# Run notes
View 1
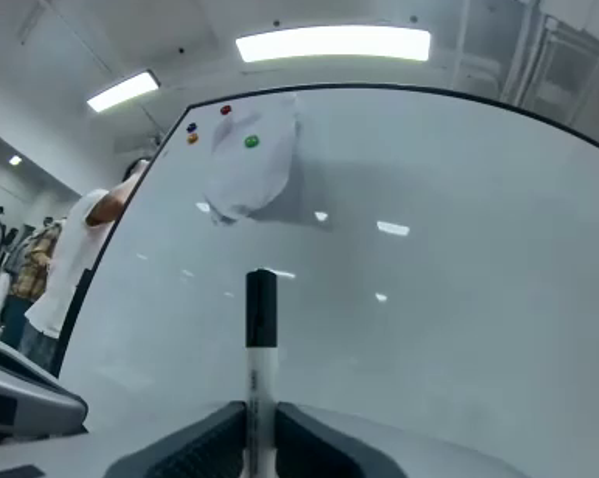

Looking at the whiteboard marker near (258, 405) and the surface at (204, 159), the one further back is the surface at (204, 159).
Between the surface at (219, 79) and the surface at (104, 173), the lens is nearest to the surface at (219, 79).
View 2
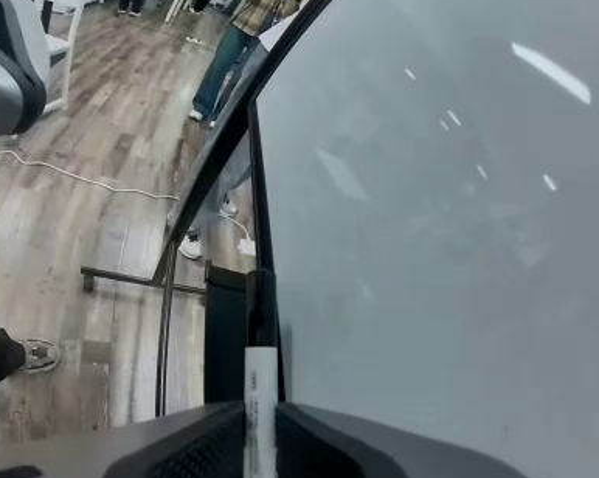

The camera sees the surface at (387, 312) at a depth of four inches.
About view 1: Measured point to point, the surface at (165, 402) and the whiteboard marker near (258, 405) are eleven inches apart.
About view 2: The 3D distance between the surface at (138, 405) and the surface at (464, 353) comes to thirty-eight inches.
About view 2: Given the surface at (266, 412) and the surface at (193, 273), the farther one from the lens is the surface at (193, 273).
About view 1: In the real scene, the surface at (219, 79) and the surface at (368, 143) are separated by one hundred eight inches, point to point.
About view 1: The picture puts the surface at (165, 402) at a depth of ten inches.
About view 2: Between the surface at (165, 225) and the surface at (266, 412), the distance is forty-four inches.
